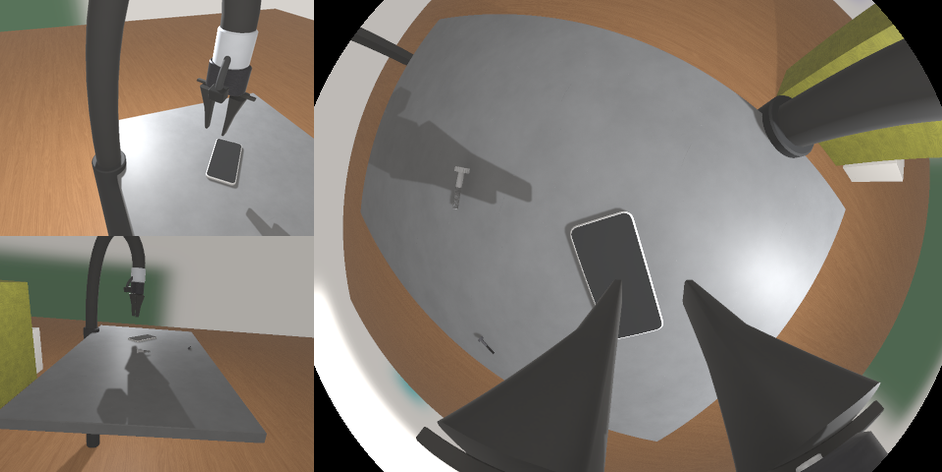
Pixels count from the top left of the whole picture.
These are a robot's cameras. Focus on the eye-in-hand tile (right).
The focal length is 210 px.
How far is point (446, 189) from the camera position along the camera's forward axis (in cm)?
23.9

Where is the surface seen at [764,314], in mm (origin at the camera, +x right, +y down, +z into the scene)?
(204, 116, 254)

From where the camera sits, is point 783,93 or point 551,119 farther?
point 783,93

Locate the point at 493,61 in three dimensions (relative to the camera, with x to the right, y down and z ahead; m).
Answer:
(-0.213, -0.277, 0.205)

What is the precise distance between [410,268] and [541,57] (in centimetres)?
45.9

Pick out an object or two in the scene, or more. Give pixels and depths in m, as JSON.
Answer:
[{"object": "bolt", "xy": [460, 185], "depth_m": 0.223}, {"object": "phone", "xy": [623, 260], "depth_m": 0.238}]

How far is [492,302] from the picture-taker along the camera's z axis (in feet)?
0.864

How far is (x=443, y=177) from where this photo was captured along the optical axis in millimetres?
236

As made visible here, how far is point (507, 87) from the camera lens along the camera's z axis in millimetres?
214

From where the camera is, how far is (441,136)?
225 millimetres

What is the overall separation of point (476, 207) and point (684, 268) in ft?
0.957

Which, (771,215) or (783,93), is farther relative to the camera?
(783,93)

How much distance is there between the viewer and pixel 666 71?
0.208 meters

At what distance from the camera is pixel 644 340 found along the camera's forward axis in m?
0.264

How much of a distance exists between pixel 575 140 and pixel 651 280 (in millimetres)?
190

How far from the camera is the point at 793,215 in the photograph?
23.1 centimetres

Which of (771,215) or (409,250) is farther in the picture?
(409,250)

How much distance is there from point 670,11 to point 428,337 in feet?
11.169
